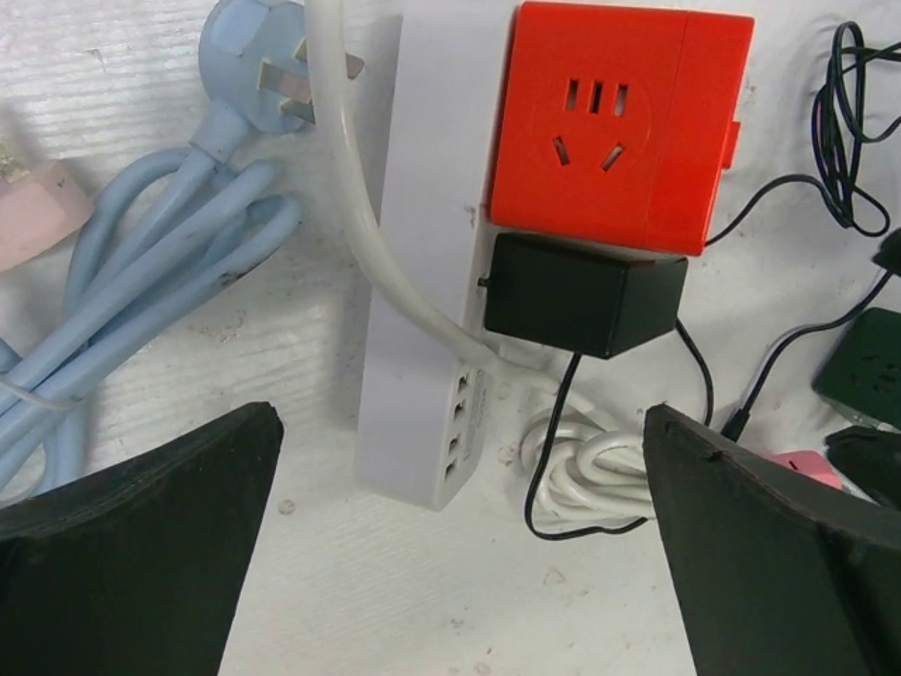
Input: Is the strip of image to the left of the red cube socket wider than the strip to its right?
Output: yes
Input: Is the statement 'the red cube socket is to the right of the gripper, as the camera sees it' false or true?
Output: true
